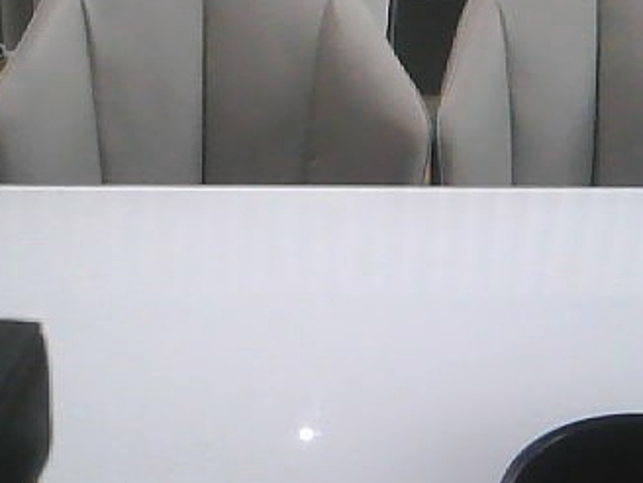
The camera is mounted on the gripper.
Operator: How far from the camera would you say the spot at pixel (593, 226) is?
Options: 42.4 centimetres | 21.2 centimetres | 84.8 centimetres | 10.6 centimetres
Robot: 84.8 centimetres
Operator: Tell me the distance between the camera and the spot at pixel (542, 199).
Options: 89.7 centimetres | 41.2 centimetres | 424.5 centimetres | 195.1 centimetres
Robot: 89.7 centimetres
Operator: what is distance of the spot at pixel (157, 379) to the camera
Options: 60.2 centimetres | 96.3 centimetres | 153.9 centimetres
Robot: 60.2 centimetres
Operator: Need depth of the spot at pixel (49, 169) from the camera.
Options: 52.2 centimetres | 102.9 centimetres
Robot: 102.9 centimetres
